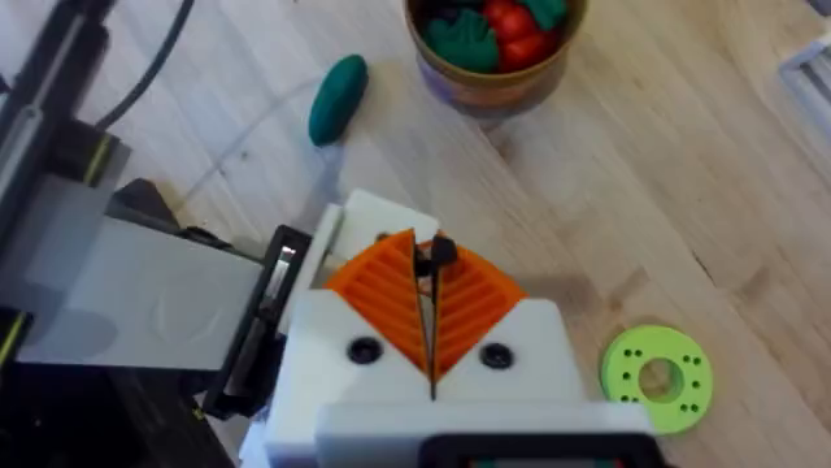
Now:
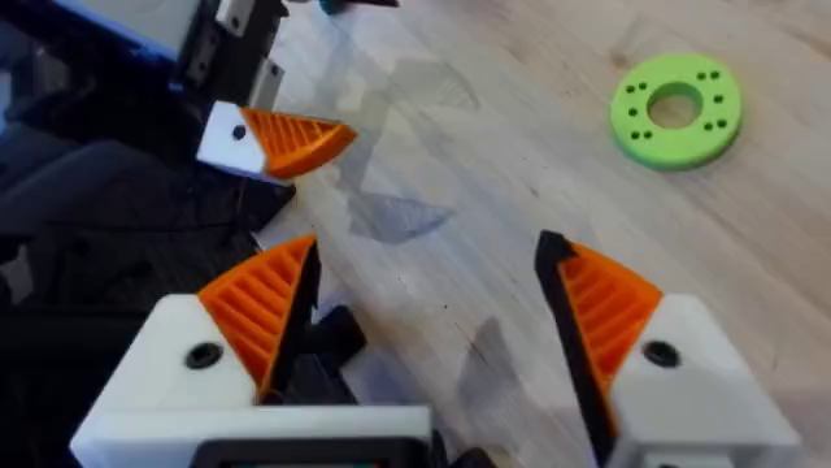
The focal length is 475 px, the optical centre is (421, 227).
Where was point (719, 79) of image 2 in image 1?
[699, 366]
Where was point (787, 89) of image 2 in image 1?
[740, 376]
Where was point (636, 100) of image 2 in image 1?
[631, 365]
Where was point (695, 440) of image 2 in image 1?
out of view
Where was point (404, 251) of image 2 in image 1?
hidden
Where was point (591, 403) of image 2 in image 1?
on the gripper
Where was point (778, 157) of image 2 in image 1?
[722, 434]
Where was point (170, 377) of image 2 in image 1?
on the gripper
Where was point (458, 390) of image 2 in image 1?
out of view
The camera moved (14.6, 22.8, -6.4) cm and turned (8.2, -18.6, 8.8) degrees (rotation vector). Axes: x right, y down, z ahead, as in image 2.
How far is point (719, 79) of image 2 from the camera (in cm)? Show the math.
Same point in image 1: (699, 366)
Lens distortion: small
Without the rotation = (699, 366) rotated by (-8.2, 18.6, -8.8) degrees = (1031, 428)
Shift in y = 428 − 79 = 349 px
Pixels from centre = 428 − 227 = 201 px
Depth = (focal length × move down − pixels from centre × move ahead) ÷ shift = (475 × 22.8 − 201 × (-6.4)) ÷ 349 = (10830 − (-1286.4)) ÷ 349 = 12116.4 ÷ 349 = 34.7 cm
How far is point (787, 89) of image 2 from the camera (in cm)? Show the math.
Same point in image 1: (740, 376)
Lens distortion: small
Without the rotation = (740, 376) rotated by (-8.2, 18.6, -8.8) degrees = (1116, 440)
Shift in y = 440 − 89 = 351 px
Pixels from centre = 440 − 227 = 213 px
Depth = (focal length × move down − pixels from centre × move ahead) ÷ shift = (475 × 22.8 − 213 × (-6.4)) ÷ 351 = (10830 − (-1363.2)) ÷ 351 = 12193.2 ÷ 351 = 34.7 cm
